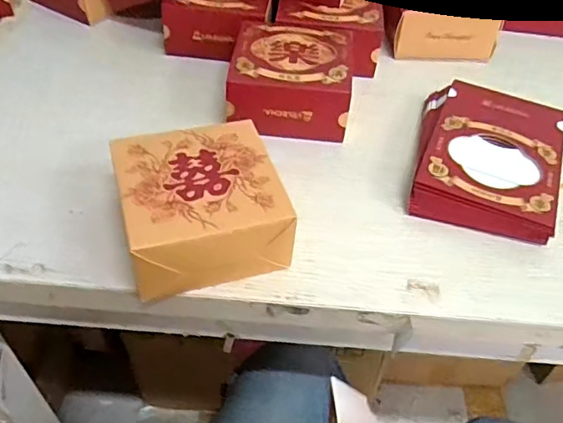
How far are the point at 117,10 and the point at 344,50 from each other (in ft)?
0.86

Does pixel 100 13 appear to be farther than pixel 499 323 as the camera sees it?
Yes

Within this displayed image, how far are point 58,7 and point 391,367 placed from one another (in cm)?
85.1

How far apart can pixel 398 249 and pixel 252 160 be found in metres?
0.12

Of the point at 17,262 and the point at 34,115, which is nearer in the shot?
the point at 17,262

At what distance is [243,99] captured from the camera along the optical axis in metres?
0.43

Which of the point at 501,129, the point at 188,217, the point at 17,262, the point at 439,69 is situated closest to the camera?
the point at 188,217

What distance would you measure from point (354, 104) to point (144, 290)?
27.2cm

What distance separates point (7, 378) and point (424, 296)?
1.358 ft

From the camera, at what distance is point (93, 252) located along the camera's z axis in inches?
14.60

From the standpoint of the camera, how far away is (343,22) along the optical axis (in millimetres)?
501

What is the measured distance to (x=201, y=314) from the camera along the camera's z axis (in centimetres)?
38.7

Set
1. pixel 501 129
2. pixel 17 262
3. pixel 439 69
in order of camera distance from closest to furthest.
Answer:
pixel 17 262, pixel 501 129, pixel 439 69

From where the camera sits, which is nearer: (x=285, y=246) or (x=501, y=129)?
(x=285, y=246)

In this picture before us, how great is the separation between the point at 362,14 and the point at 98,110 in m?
0.26

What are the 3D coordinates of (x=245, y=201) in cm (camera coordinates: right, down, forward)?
(-2.2, -0.6, 33.1)

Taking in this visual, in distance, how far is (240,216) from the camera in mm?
323

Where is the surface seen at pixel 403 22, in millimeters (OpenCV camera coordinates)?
(122, -189, 535)

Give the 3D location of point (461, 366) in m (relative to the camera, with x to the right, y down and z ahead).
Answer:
(0.357, 0.307, 1.061)

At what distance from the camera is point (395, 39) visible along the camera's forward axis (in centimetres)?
54.8

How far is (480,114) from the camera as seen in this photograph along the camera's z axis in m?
0.45

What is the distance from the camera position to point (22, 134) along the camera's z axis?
1.408 ft

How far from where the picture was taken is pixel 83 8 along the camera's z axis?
563mm
